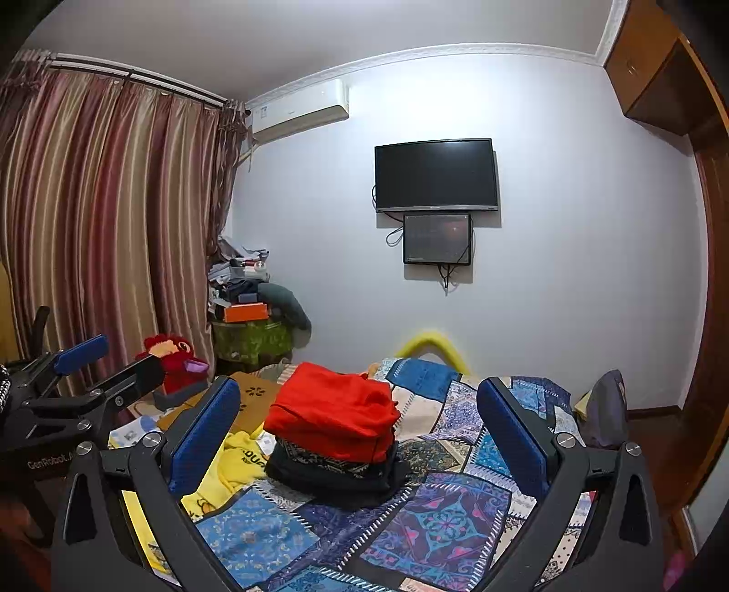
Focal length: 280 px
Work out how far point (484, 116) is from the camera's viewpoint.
Estimated at 1.340 m.
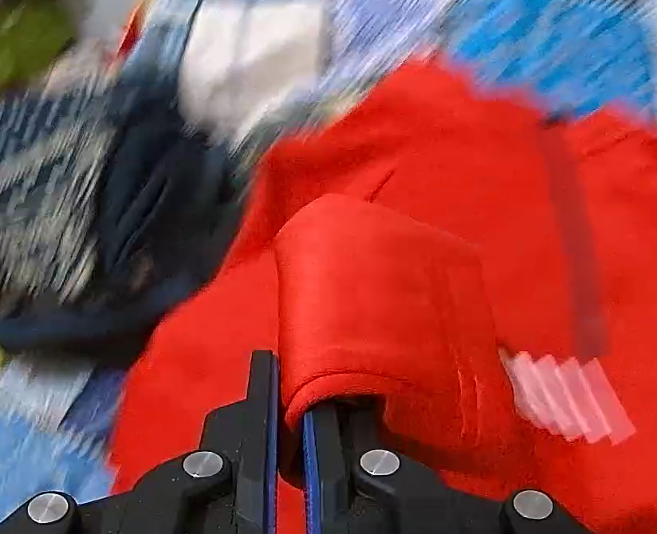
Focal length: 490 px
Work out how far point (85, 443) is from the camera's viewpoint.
Estimated at 0.377 m.
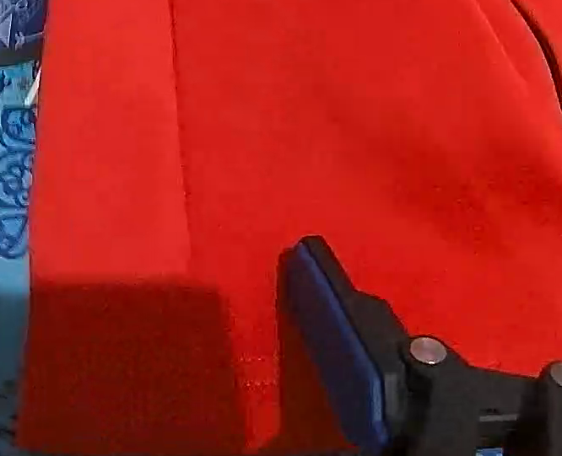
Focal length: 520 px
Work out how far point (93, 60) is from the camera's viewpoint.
Estimated at 0.123 m.
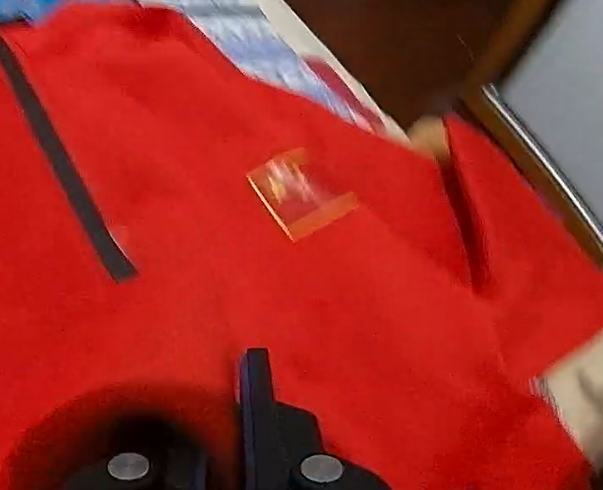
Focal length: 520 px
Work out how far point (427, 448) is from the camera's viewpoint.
Estimated at 0.208 m.
